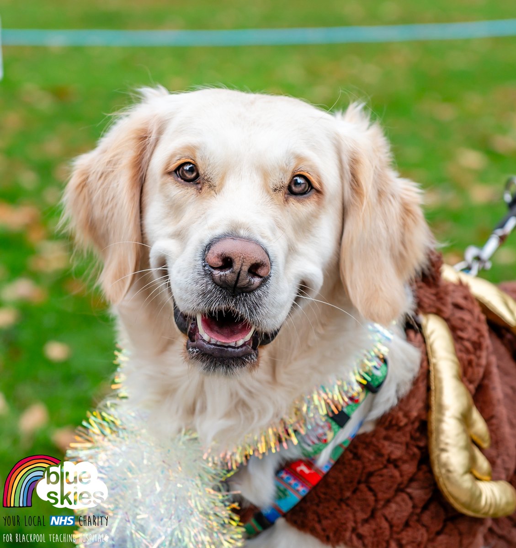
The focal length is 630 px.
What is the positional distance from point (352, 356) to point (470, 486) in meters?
0.55

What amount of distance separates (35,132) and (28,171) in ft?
3.20

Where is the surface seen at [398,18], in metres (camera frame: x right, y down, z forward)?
(2.77, -5.05, 12.54)

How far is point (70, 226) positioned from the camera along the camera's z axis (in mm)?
2490

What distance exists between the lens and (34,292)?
4.25m

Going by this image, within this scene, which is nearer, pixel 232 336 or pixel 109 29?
pixel 232 336

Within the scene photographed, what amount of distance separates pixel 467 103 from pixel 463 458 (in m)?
6.64

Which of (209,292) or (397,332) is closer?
(209,292)

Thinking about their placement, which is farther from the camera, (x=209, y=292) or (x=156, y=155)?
(x=156, y=155)

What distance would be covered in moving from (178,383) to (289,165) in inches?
33.7

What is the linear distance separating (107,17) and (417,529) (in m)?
12.1

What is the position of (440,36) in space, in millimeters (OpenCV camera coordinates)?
(3104, -4031, 10766)

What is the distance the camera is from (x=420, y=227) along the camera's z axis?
7.59 feet

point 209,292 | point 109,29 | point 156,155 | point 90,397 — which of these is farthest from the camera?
point 109,29

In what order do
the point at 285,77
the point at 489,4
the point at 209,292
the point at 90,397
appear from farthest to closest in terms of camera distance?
the point at 489,4
the point at 285,77
the point at 90,397
the point at 209,292

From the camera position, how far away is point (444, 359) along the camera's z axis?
2137 millimetres

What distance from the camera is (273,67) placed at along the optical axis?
8.98 m

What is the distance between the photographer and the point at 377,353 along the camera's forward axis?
2.23m

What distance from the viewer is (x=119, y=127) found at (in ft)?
7.89

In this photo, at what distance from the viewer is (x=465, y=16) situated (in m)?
12.4

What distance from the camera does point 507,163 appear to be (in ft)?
20.5

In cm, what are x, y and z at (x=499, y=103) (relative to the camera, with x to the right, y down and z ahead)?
(294, -207, 773)

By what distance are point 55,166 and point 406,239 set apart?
14.4 ft
